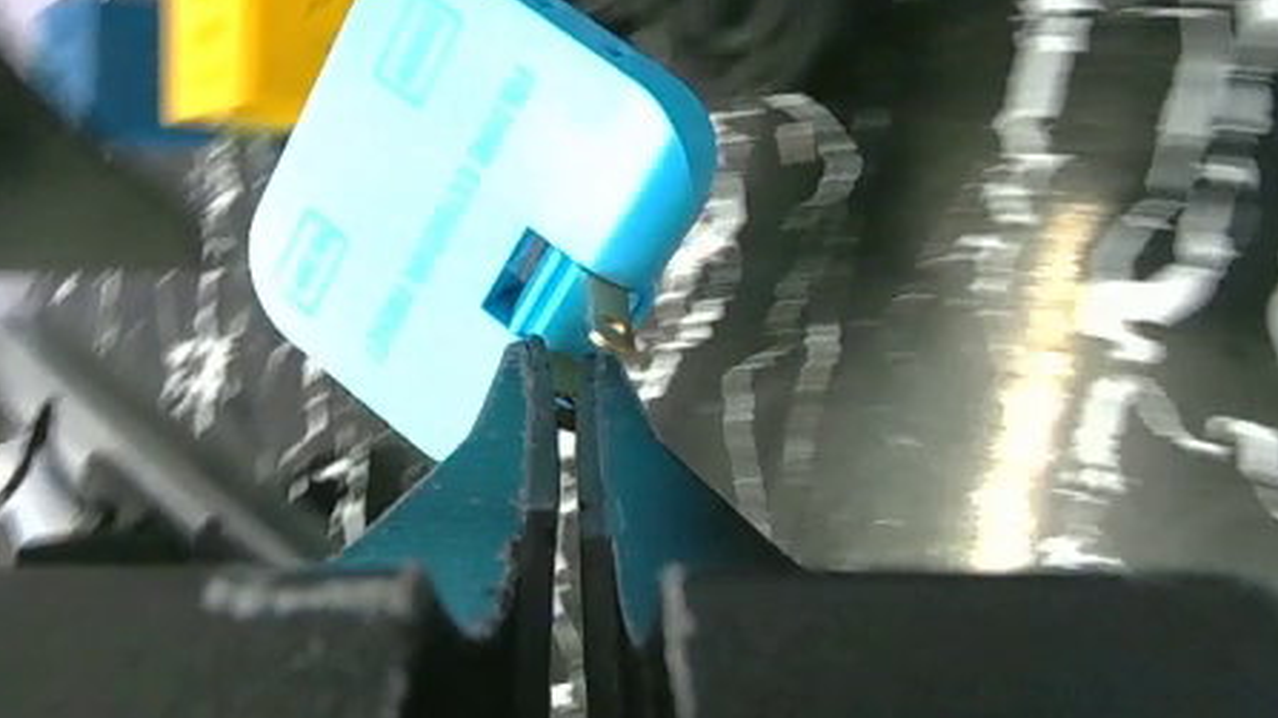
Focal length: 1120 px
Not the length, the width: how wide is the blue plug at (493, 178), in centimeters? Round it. 5 centimeters.
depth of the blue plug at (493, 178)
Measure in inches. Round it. 6 inches.
